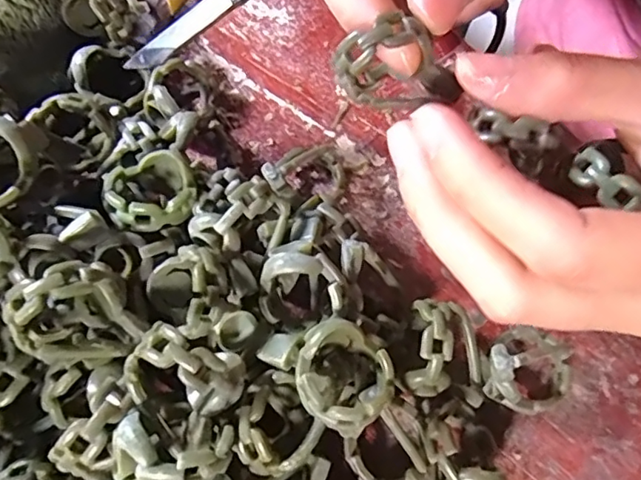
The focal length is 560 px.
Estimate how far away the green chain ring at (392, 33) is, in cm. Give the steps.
Opposite edges: (335, 73), (453, 73)
Real size ≈ 2.7 cm
Size in pixels = 453 - 335 = 118 px
Depth = focal length * real size / size in pixels = 560 * 2.7 / 118 = 12.8 cm
